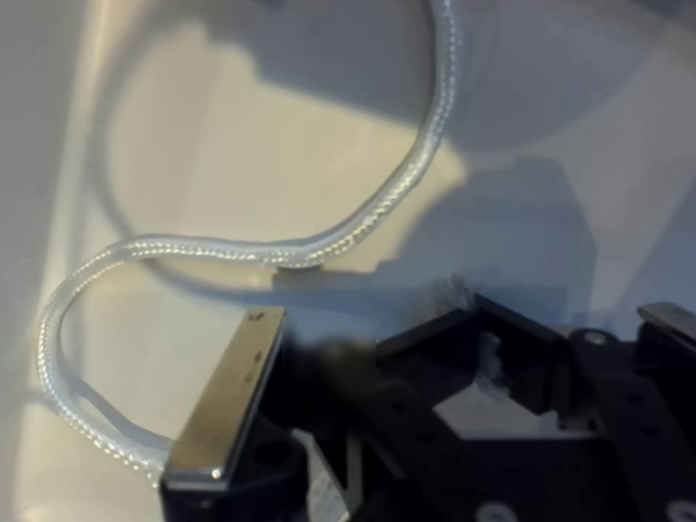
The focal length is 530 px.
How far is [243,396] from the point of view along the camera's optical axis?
0.106m

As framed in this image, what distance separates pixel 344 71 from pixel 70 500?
18.7 centimetres

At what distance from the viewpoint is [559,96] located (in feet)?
0.468

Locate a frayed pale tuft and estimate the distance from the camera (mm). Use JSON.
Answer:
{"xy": [455, 296], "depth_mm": 164}

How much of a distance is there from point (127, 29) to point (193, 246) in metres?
0.063

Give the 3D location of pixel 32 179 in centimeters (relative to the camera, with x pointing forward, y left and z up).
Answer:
(16.3, 9.4, 2.4)

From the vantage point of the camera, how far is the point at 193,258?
168 mm

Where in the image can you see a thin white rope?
(372,214)

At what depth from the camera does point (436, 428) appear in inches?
3.46

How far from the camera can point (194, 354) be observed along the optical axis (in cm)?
18.0

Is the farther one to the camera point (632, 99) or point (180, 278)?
point (180, 278)

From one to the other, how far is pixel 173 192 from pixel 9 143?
0.049m

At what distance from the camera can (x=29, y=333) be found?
18.3 centimetres

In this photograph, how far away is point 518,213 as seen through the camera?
15.4 centimetres

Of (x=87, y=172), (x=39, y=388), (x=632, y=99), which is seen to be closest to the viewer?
(x=632, y=99)

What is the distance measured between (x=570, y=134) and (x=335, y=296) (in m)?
0.084

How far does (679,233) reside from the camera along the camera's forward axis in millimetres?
151

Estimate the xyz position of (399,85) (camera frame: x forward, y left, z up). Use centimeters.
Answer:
(14.6, -1.4, 4.9)

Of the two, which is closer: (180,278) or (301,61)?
(301,61)
